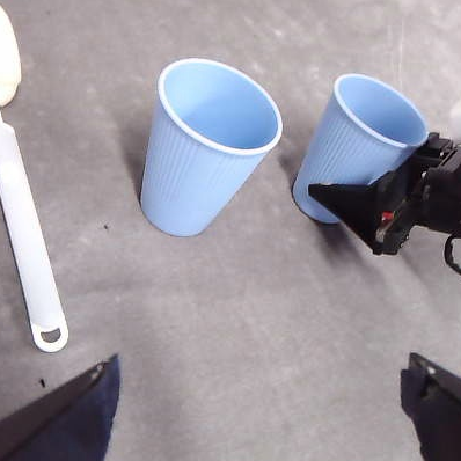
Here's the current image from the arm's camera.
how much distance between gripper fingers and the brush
10.4 inches
